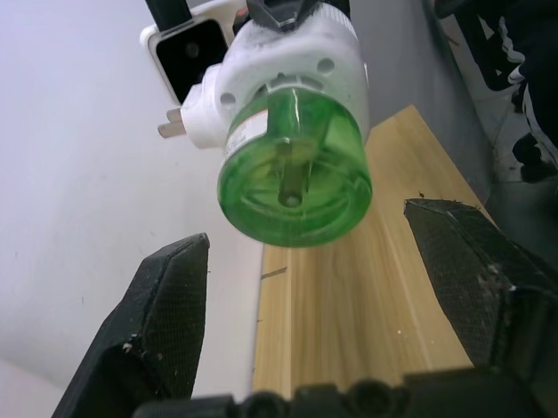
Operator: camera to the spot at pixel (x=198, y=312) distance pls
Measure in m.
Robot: 0.088m.
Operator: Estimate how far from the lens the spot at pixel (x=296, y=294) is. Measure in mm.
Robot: 437mm.
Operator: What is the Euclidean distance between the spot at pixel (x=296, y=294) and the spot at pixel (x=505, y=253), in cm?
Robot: 38.4cm.
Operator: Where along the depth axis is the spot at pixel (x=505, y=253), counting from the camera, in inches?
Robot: 2.6in.
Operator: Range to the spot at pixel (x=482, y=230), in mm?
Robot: 74mm.
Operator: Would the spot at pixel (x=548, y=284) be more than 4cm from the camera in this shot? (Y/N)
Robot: Y.
